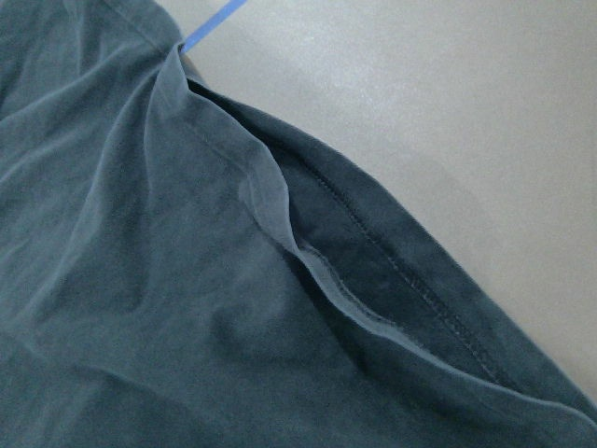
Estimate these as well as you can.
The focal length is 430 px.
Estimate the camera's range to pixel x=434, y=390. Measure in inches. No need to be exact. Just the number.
7
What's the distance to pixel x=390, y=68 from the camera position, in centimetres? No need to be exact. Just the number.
23
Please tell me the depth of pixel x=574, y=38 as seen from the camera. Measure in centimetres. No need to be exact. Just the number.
21
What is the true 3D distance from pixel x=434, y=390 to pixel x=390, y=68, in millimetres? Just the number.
163
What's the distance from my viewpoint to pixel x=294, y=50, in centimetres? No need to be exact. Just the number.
26
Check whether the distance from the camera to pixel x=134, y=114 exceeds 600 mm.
No.
